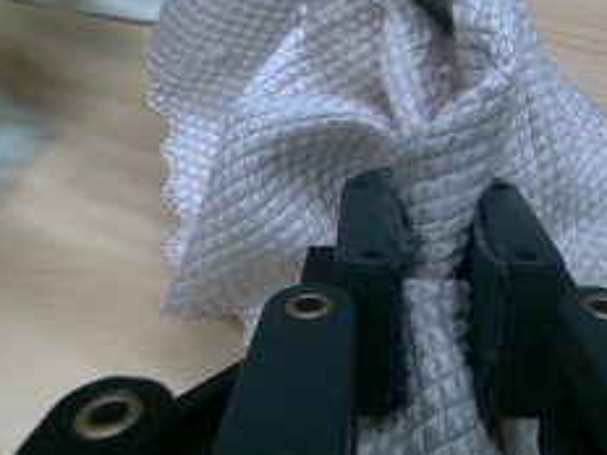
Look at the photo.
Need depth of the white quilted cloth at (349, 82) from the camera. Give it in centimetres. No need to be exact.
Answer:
~13 centimetres
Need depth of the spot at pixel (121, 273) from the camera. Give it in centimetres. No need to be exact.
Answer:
~16 centimetres
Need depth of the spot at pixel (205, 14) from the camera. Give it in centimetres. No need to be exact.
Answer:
~16 centimetres
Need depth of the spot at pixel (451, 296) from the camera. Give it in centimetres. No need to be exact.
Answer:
~9 centimetres
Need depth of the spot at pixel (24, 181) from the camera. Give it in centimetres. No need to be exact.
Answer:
~18 centimetres
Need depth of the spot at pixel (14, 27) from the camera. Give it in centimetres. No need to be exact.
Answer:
~22 centimetres
